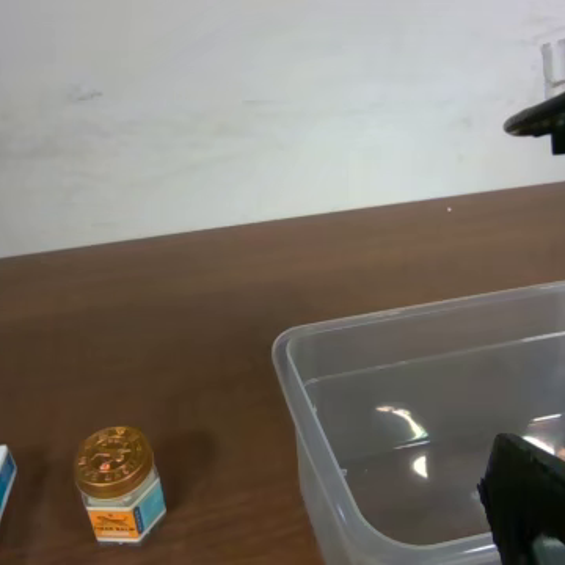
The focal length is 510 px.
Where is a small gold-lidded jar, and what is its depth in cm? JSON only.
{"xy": [118, 481], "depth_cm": 24.6}
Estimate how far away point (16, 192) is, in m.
0.57
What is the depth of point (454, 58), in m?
0.59
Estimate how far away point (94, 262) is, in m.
0.57
